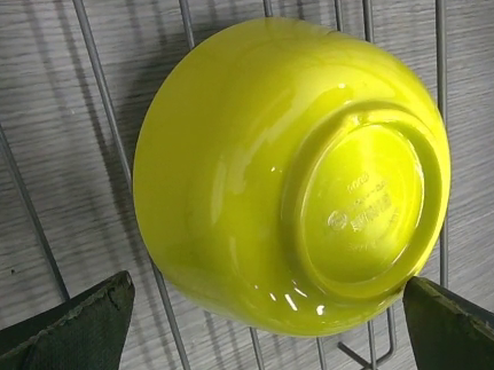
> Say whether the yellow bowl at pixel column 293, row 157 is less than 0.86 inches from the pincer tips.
no
